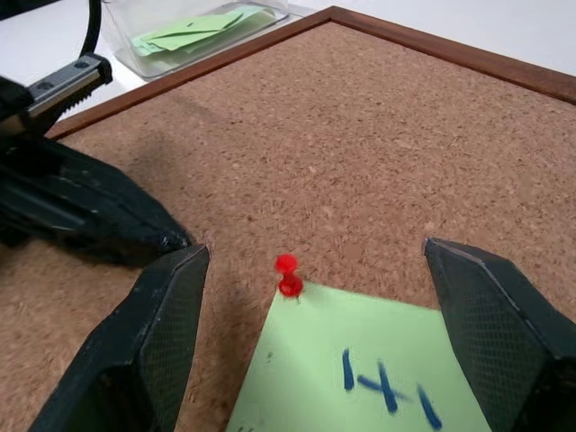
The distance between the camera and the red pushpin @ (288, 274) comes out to 106mm.
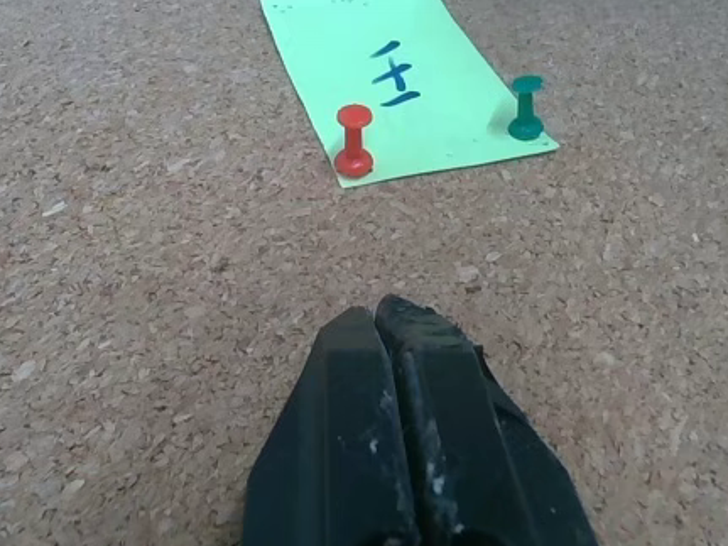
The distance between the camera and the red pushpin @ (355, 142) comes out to 133mm.
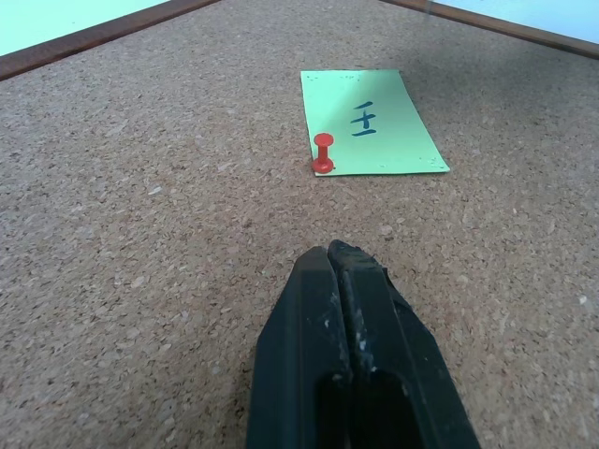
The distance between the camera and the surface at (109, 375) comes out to 87mm.
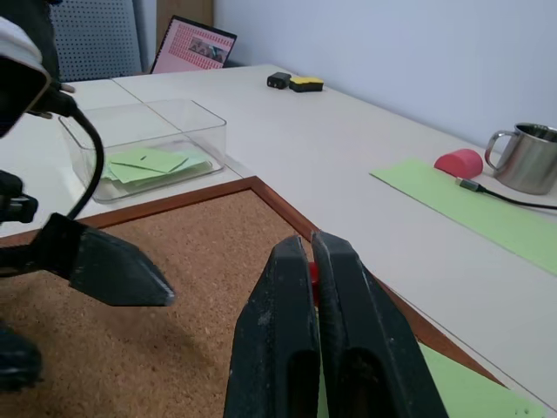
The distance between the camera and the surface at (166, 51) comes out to 1052mm.
